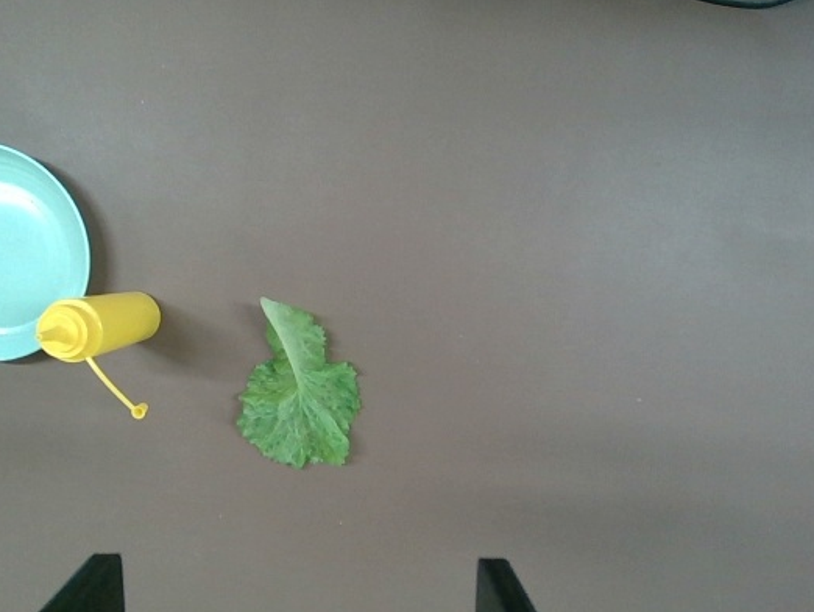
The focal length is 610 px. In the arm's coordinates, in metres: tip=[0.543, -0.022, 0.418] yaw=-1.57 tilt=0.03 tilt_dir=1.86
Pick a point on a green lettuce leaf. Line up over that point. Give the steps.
Green lettuce leaf: at (301, 403)
Spot straight below the gripper: (342, 360)
Offset right in the picture ≈ -0.038 m
Offset up in the picture ≈ -0.038 m
Picture right, in the arm's axes = (cos(yaw), sin(yaw)) = (cos(-1.57), sin(-1.57)) = (0.001, -1.000)
Picture up, in the arm's axes = (-sin(yaw), cos(yaw)) = (1.000, 0.001)
Move = offset right × picture right + offset up × picture up = -0.038 × (0.001, -1.000) + (-0.038) × (1.000, 0.001) = (-0.038, 0.038) m
Target = tip + move = (0.543, -0.022) + (-0.038, 0.038) = (0.505, 0.016) m
Length of the move = √((-0.038)² + 0.038²) = 0.054 m
Already lined up (within 0.02 m)? 0.054 ≥ 0.02, so no
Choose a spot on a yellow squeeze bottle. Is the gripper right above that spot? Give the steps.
Yellow squeeze bottle: at (80, 330)
Spot straight below the gripper: (342, 360)
Offset right in the picture ≈ -0.184 m
Offset up in the picture ≈ 0.044 m
Picture right, in the arm's axes = (cos(yaw), sin(yaw)) = (cos(-1.57), sin(-1.57)) = (0.001, -1.000)
Picture up, in the arm's axes = (-sin(yaw), cos(yaw)) = (1.000, 0.001)
Move = offset right × picture right + offset up × picture up = -0.184 × (0.001, -1.000) + 0.044 × (1.000, 0.001) = (0.044, 0.184) m
Target = tip + move = (0.543, -0.022) + (0.044, 0.184) = (0.587, 0.162) m
Length of the move = √(0.044² + 0.184²) = 0.189 m
Lined up (within 0.02 m)? 0.189 ≥ 0.02, so no
